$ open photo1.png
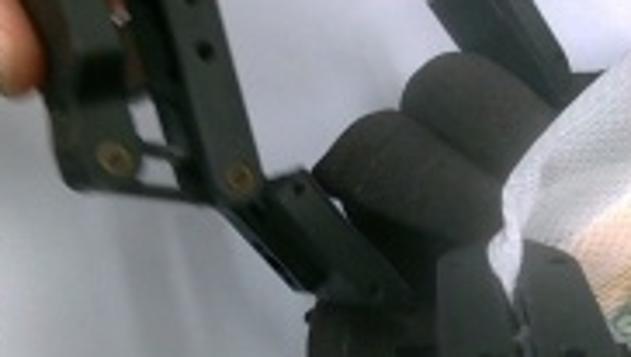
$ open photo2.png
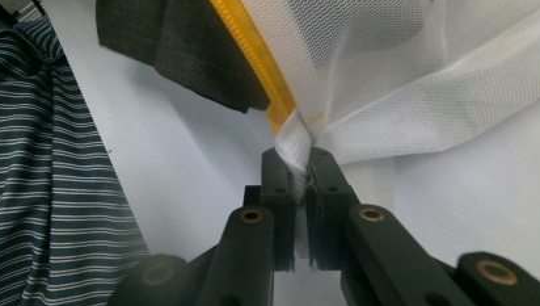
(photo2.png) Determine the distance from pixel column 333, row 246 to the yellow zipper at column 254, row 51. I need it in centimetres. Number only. 5.8
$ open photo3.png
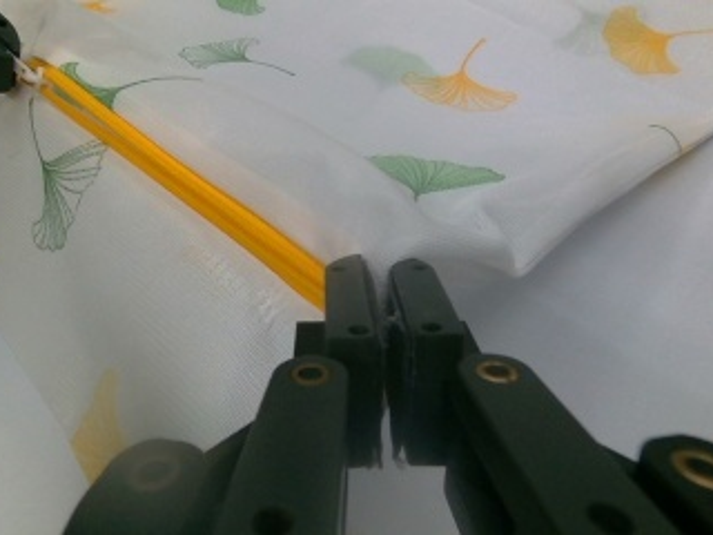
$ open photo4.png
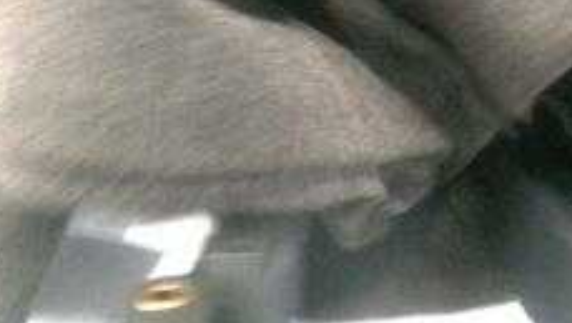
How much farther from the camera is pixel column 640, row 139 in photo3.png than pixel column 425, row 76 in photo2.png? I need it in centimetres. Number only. 8.9
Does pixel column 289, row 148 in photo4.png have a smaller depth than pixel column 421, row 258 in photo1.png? Yes.
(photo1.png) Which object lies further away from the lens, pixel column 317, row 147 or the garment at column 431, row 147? pixel column 317, row 147
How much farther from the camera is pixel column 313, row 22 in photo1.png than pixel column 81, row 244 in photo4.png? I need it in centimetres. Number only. 18.2
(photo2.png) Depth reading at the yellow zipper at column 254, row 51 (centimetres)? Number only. 7.9
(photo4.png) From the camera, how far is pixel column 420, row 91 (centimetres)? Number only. 8.8
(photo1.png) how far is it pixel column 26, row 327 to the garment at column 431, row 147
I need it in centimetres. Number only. 16.0
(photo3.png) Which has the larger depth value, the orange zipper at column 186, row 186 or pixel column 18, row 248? pixel column 18, row 248
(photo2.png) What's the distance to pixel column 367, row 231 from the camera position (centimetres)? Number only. 6.4
